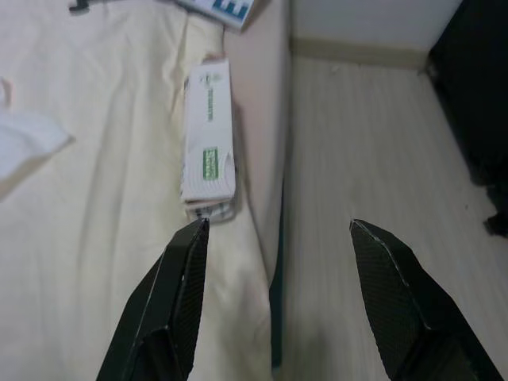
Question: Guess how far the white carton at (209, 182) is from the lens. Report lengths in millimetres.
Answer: 202 mm

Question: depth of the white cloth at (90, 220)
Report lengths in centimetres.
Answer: 17.6 cm

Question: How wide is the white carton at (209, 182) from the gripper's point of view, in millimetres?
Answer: 31 mm

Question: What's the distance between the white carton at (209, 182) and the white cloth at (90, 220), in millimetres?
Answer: 69 mm

